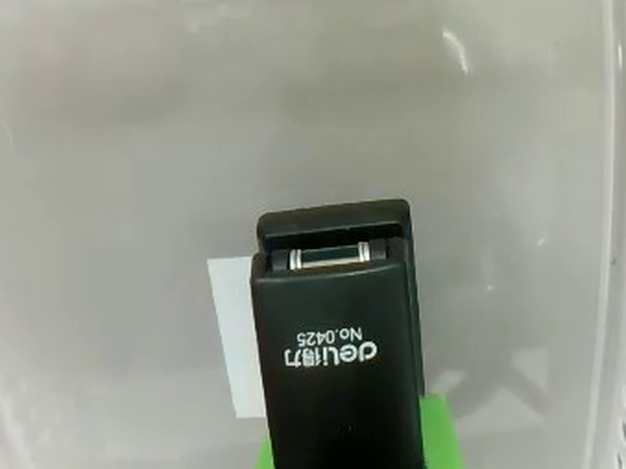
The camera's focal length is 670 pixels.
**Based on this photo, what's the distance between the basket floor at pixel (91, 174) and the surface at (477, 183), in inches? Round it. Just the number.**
4

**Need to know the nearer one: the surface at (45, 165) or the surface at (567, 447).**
surface at (45, 165)

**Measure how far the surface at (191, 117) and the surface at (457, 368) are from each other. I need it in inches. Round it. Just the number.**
4

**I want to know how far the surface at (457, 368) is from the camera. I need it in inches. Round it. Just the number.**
7

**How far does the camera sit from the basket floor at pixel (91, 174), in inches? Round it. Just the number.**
6

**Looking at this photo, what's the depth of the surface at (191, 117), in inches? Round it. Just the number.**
6

